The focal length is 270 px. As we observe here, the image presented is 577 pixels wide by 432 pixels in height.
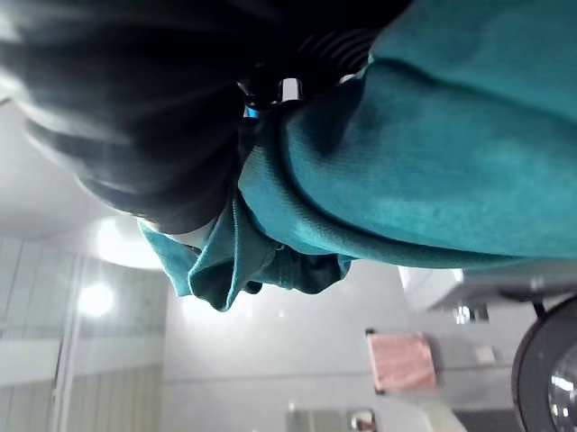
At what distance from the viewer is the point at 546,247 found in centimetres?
5.3

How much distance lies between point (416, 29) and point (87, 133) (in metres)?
0.067

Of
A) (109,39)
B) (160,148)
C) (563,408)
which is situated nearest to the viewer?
(109,39)

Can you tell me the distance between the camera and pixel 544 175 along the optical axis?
47mm

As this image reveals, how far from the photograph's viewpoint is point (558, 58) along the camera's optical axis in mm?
44

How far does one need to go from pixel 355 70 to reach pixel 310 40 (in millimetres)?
15

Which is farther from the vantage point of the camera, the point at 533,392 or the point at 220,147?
the point at 533,392

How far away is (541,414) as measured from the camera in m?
0.517

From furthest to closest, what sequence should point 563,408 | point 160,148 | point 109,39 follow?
1. point 563,408
2. point 160,148
3. point 109,39

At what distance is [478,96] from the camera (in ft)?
0.179

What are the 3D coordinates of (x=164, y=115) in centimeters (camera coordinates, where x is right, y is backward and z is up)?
(-2.2, -5.3, 2.1)

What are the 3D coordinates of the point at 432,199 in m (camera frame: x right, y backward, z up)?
(0.034, -0.062, 0.006)

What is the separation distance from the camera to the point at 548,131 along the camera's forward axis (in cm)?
4.6

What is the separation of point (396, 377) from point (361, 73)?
1902 millimetres

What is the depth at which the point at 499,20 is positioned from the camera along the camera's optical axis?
4.9 centimetres

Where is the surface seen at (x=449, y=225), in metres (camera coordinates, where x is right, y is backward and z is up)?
(0.039, -0.063, 0.000)

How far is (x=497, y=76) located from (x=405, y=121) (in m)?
0.017

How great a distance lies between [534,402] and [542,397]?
18mm

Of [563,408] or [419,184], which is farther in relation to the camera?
[563,408]

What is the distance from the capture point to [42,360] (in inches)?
65.03

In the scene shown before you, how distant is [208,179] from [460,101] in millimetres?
57

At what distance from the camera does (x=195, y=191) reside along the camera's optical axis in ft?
0.211
